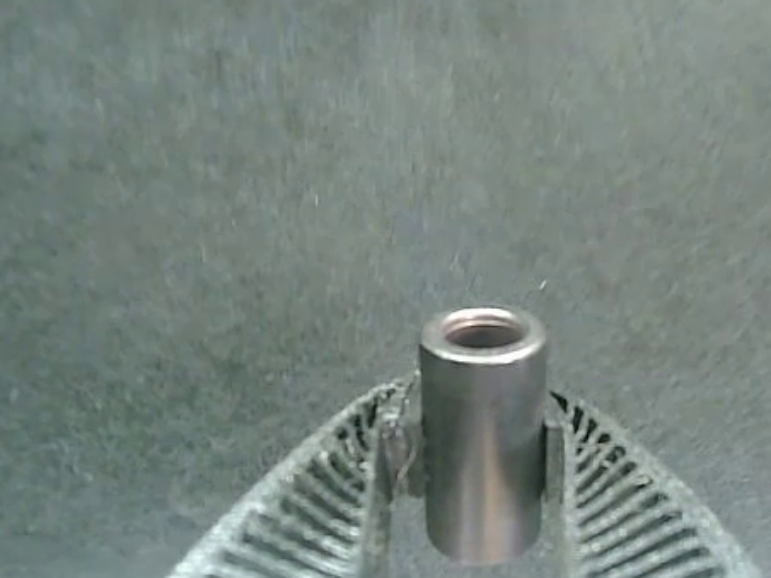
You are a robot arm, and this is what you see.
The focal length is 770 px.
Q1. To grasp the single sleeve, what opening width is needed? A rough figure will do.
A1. 19 millimeters.

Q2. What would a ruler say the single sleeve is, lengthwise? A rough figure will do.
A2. 40 millimeters.

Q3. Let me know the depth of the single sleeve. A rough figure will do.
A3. 116 millimeters.

